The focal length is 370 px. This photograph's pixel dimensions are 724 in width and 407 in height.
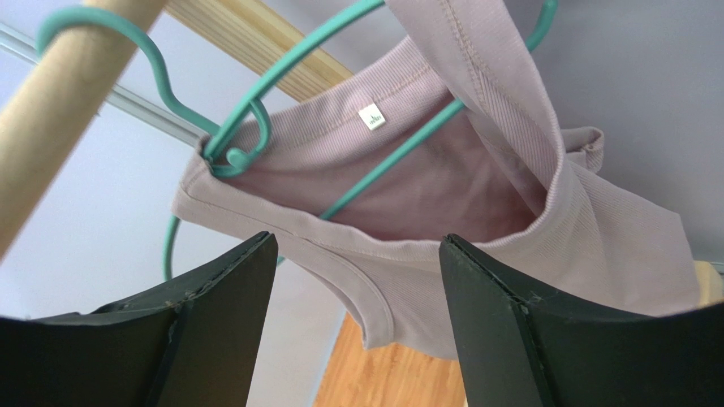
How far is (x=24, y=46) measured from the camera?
53.7 cm

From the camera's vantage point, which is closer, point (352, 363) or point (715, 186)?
point (715, 186)

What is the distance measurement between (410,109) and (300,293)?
26.13 inches

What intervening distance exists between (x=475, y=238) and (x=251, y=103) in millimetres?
214

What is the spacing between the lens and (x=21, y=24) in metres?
0.501

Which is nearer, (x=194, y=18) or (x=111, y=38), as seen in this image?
(x=111, y=38)

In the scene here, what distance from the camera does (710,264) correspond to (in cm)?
36.0

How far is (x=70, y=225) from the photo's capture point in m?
0.590

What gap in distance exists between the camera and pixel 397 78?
22.0cm

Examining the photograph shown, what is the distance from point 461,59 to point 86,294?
0.699m

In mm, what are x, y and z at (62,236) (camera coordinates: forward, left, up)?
(585, 478, -56)

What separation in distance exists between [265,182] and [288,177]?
0.015 metres

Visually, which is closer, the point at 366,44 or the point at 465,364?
the point at 465,364

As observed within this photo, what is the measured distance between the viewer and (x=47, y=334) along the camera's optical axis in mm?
44

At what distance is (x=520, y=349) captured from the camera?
75 millimetres

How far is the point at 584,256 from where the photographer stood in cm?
23.2

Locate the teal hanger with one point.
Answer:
(271, 76)

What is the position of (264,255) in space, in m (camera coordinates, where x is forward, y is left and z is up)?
(0.137, 0.035, -0.020)
